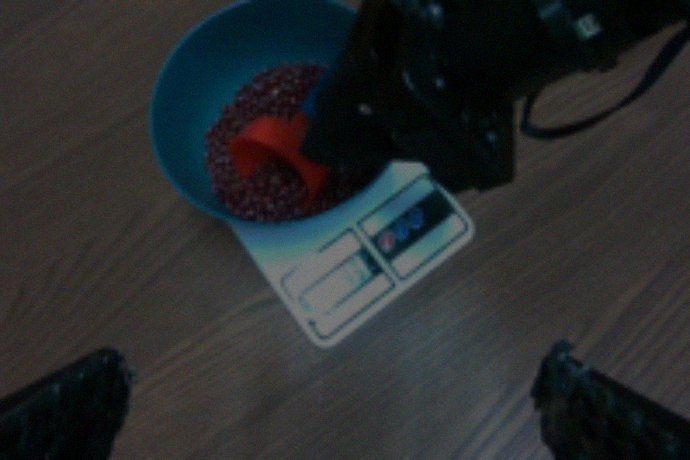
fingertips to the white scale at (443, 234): 10 inches
